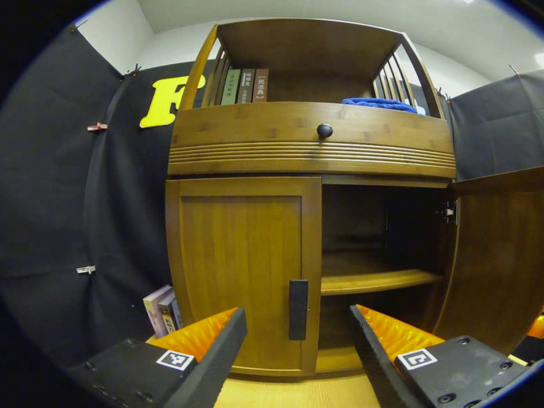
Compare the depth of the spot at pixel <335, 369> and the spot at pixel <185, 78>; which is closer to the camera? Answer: The spot at pixel <335, 369>
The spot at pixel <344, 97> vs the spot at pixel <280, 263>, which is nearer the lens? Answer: The spot at pixel <280, 263>
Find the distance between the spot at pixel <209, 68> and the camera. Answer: 33.0 in
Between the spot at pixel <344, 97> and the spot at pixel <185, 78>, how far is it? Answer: 30.1 in
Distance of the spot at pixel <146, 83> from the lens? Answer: 32.0 in
